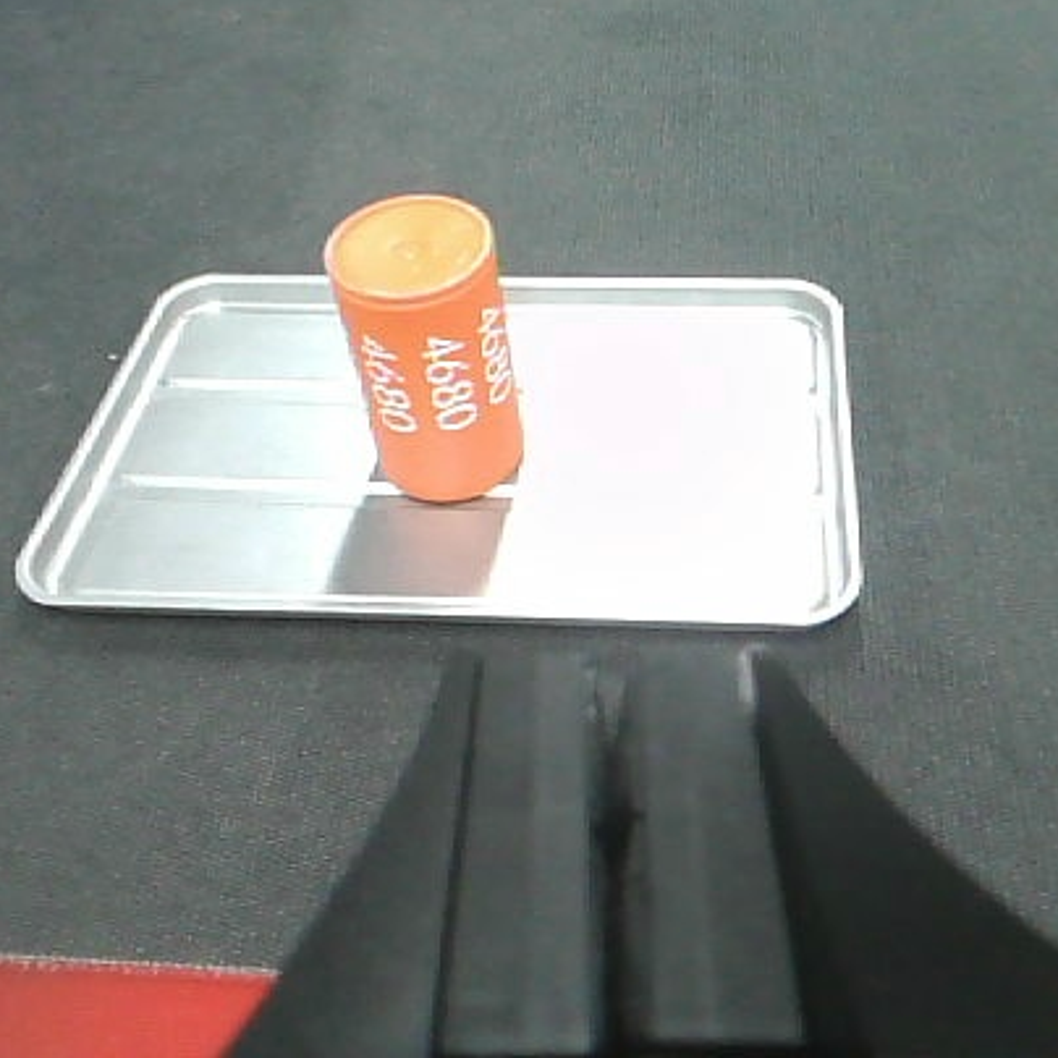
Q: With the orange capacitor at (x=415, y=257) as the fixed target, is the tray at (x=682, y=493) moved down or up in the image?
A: up
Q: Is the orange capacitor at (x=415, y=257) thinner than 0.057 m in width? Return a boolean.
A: true
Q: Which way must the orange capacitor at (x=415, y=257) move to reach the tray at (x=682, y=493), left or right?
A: right
